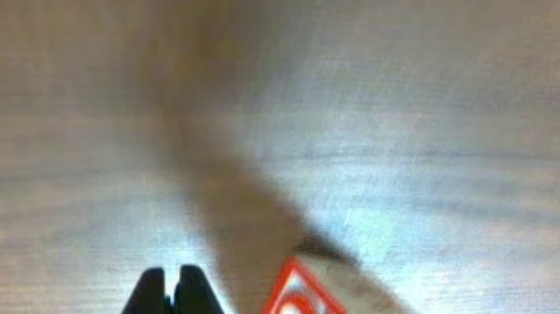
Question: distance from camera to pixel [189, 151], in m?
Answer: 0.142 meters

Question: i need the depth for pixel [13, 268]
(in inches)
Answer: 5.2 inches

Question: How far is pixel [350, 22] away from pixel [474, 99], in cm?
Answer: 5.2 centimeters

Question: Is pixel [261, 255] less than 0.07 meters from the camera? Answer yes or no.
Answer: no

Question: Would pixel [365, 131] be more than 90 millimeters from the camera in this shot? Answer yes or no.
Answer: yes

